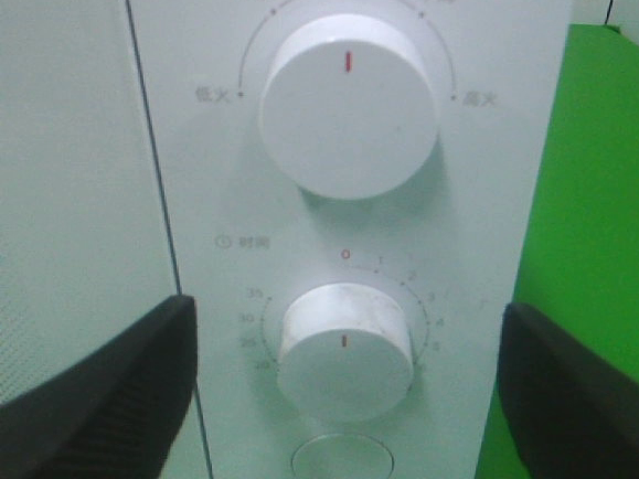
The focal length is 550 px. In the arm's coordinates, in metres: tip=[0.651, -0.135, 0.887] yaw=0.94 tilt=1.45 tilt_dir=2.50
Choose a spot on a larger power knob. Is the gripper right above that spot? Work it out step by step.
Larger power knob: at (347, 103)
Going straight down, the gripper lands: below the image
Error right in the image ≈ -0.004 m
Error up in the image ≈ 0.012 m
Image right, in the arm's axes = (cos(yaw), sin(yaw)) = (cos(0.94), sin(0.94)) = (0.590, 0.808)
Image up, in the arm's axes = (-sin(yaw), cos(yaw)) = (-0.808, 0.590)
Move = error right * image right + error up * image up = -0.004 * (0.590, 0.808) + 0.012 * (-0.808, 0.590) = (-0.012, 0.004) m
Target = tip + move = (0.651, -0.135) + (-0.012, 0.004) = (0.639, -0.131) m
Distance to move = sqrt((-0.012)^2 + 0.004^2) = 0.013 m
Lined up (within 0.02 m)? 0.013 < 0.02, so yes
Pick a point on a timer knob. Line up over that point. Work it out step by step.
Timer knob: at (344, 352)
Going straight down, the gripper lands: below the image
Error right in the image ≈ -0.001 m
Error up in the image ≈ 0.014 m
Image right, in the arm's axes = (cos(yaw), sin(yaw)) = (cos(0.94), sin(0.94)) = (0.590, 0.808)
Image up, in the arm's axes = (-sin(yaw), cos(yaw)) = (-0.808, 0.590)
Move = error right * image right + error up * image up = -0.001 * (0.590, 0.808) + 0.014 * (-0.808, 0.590) = (-0.012, 0.007) m
Target = tip + move = (0.651, -0.135) + (-0.012, 0.007) = (0.639, -0.128) m
Distance to move = sqrt((-0.012)^2 + 0.007^2) = 0.014 m
Lined up to begin with (within 0.02 m)? 0.014 < 0.02, so yes
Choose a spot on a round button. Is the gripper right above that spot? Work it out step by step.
Round button: at (342, 459)
Going straight down, the gripper lands: below the image
Error right in the image ≈ 0.000 m
Error up in the image ≈ 0.034 m
Image right, in the arm's axes = (cos(yaw), sin(yaw)) = (cos(0.94), sin(0.94)) = (0.590, 0.808)
Image up, in the arm's axes = (-sin(yaw), cos(yaw)) = (-0.808, 0.590)
Move = error right * image right + error up * image up = 0.000 * (0.590, 0.808) + 0.034 * (-0.808, 0.590) = (-0.027, 0.020) m
Target = tip + move = (0.651, -0.135) + (-0.027, 0.020) = (0.624, -0.115) m
Distance to move = sqrt((-0.027)^2 + 0.020^2) = 0.034 m
Lined up (within 0.02 m)? 0.034 >= 0.02, so no
